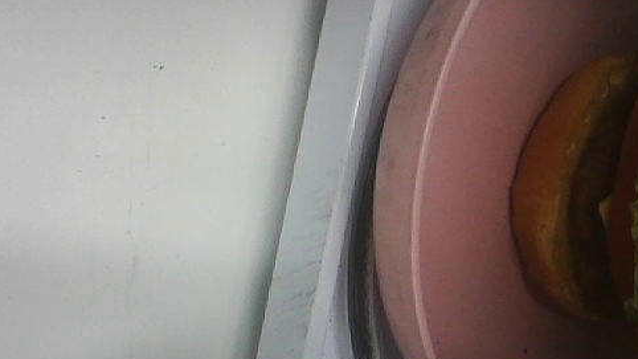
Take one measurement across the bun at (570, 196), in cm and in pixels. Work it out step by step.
Physical size ≈ 9.4 cm
Edges: (559, 307), (584, 66)
Size in the image = √((584 - 559)² + (307 - 66)²) = 242 px
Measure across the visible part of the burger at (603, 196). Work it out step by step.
Physical size ≈ 10.0 cm
Edges: (603, 57), (603, 318)
Size in the image = 318 - 57 = 261 px
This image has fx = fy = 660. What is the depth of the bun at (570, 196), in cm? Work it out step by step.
Distance = focal length × physical size / size in the image = 660 × 9.4 / 242 = 25.6 cm
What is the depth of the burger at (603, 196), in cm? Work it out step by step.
Distance = focal length × physical size / size in the image = 660 × 10.0 / 261 = 25.3 cm
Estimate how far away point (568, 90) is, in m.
0.25
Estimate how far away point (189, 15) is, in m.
0.23
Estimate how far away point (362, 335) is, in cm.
23.5
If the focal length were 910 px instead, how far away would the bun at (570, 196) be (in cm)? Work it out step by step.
Distance = focal length × physical size / size in the image = 910 × 9.4 / 242 = 35.3 cm
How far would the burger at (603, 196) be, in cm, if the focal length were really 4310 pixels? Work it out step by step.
Distance = focal length × physical size / size in the image = 4310 × 10.0 / 261 = 165.1 cm
